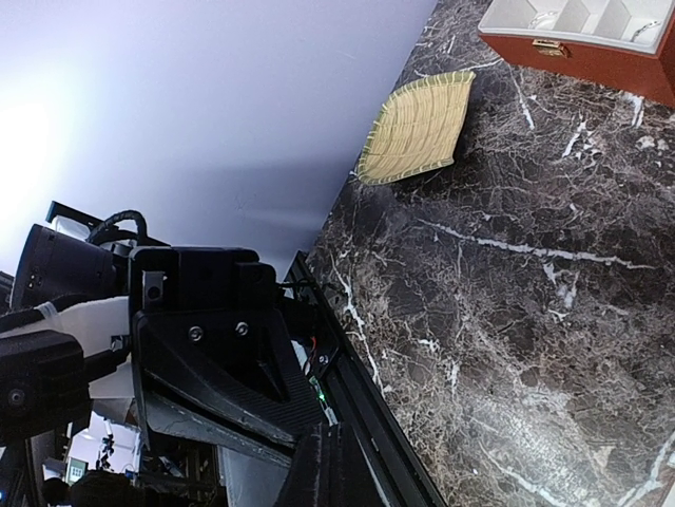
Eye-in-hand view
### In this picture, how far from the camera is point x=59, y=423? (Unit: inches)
It's 4.0 inches away.

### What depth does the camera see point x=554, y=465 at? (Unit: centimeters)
Roughly 18.4 centimeters.

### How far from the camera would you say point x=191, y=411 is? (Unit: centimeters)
11.9 centimeters from the camera.

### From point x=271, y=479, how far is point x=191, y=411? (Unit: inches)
Somewhere around 19.5 inches.

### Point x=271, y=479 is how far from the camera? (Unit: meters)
0.507 meters.

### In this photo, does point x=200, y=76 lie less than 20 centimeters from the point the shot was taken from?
no

